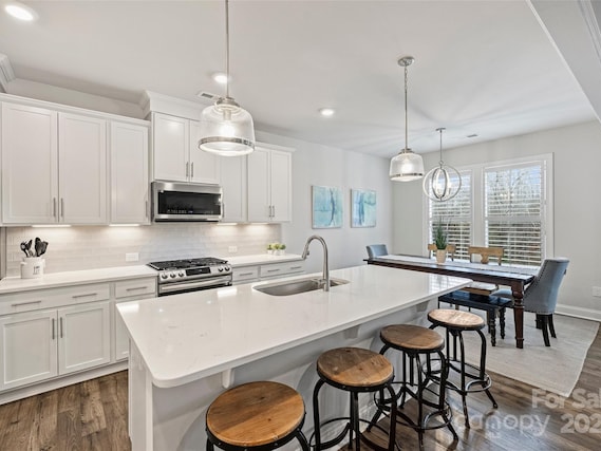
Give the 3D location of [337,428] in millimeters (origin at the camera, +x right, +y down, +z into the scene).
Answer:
(240, 1307, 1973)

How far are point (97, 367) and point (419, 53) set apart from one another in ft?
12.6

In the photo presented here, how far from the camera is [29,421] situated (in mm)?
2188

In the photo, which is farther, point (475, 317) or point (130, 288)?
point (130, 288)

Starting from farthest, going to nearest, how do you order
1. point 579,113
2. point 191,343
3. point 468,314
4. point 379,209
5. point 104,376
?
point 379,209
point 579,113
point 104,376
point 468,314
point 191,343

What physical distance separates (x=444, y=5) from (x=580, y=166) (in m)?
3.95

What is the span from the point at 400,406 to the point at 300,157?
3759 millimetres

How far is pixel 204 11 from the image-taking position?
6.45 ft

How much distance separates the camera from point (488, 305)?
332 cm

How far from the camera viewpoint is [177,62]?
2.58 meters

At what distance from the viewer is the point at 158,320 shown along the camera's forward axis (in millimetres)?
1543

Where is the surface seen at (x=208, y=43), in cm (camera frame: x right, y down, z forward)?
(-69, -137, 232)

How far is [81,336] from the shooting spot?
265cm

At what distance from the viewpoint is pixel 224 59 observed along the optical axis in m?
2.55

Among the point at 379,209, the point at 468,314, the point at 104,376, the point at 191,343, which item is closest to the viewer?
the point at 191,343

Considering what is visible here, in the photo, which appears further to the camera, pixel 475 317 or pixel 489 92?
pixel 489 92

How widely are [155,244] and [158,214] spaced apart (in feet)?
1.64

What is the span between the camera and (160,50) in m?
2.40

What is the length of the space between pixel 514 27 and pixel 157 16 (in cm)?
244

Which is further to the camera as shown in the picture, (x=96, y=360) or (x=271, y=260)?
(x=271, y=260)

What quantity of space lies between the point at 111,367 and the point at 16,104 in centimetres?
243

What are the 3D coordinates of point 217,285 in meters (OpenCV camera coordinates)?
(-0.90, 0.65, 3.31)

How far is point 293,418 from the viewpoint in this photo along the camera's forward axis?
1.19 m
